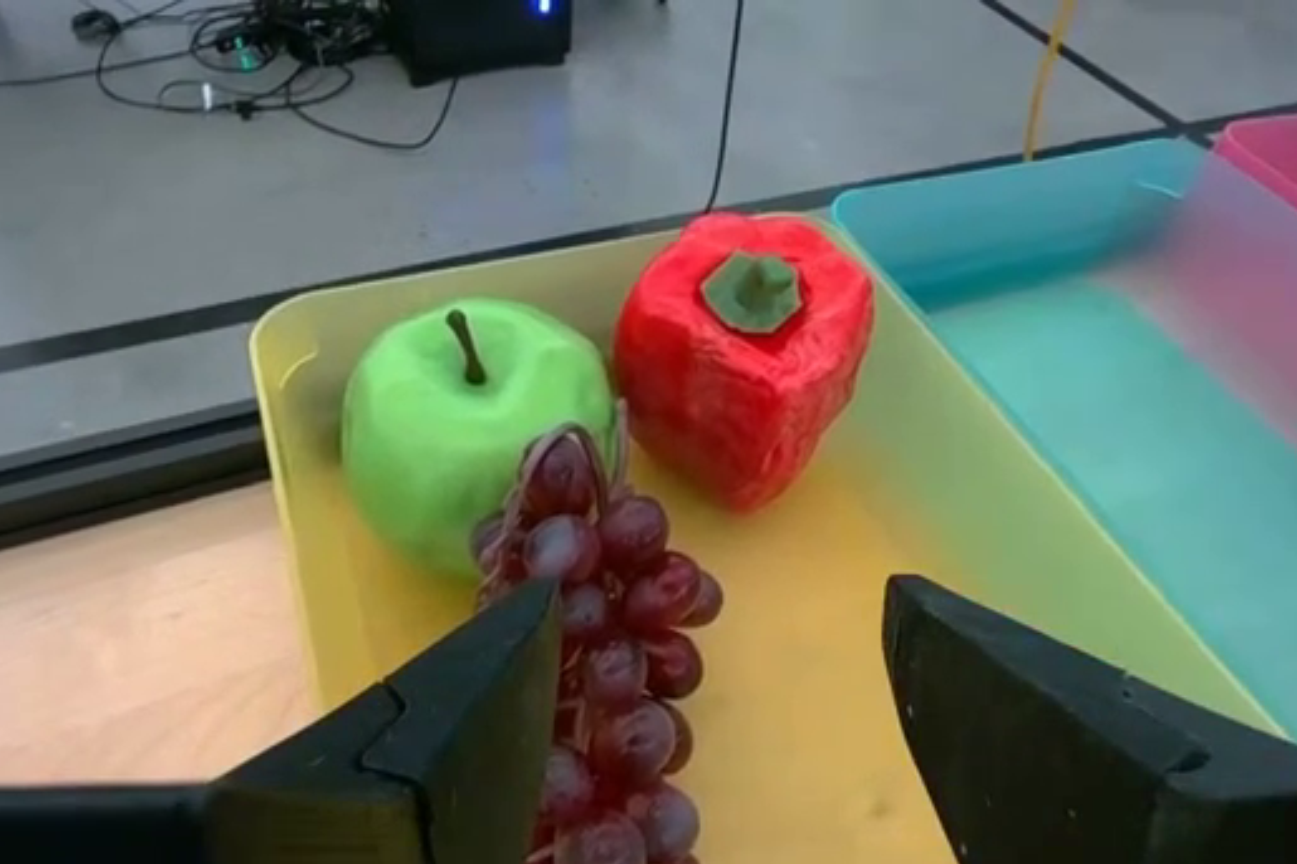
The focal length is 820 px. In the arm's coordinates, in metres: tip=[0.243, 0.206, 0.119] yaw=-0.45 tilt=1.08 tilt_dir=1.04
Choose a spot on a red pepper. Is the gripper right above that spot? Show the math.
Red pepper: pixel (744, 353)
Where the gripper would land: (648, 792)
Gap right in the image ≈ 0.023 m
Gap up in the image ≈ 0.110 m
Image right, in the arm's axes = (cos(yaw), sin(yaw)) = (cos(-0.45), sin(-0.45)) = (0.900, -0.435)
Image up, in the arm's axes = (-sin(yaw), cos(yaw)) = (0.435, 0.900)
Move = gap right × image right + gap up × image up = 0.023 × (0.900, -0.435) + 0.110 × (0.435, 0.900) = (0.069, 0.089) m
New position = tip + move = (0.243, 0.206) + (0.069, 0.089) = (0.312, 0.295) m
Length of the move = √(0.069² + 0.089²) = 0.113 m
Lined up (within 0.02 m)? 0.113 ≥ 0.02, so no
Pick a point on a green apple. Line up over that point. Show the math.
Green apple: pixel (452, 432)
Where the gripper would land: (648, 792)
Gap right in the image ≈ -0.049 m
Gap up in the image ≈ 0.076 m
Image right, in the arm's axes = (cos(yaw), sin(yaw)) = (cos(-0.45), sin(-0.45)) = (0.900, -0.435)
Image up, in the arm's axes = (-sin(yaw), cos(yaw)) = (0.435, 0.900)
Move = gap right × image right + gap up × image up = -0.049 × (0.900, -0.435) + 0.076 × (0.435, 0.900) = (-0.011, 0.090) m
New position = tip + move = (0.243, 0.206) + (-0.011, 0.090) = (0.232, 0.296) m
Length of the move = √((-0.011)² + 0.090²) = 0.091 m
Lined up before moving (within 0.02 m)? 0.091 ≥ 0.02, so no
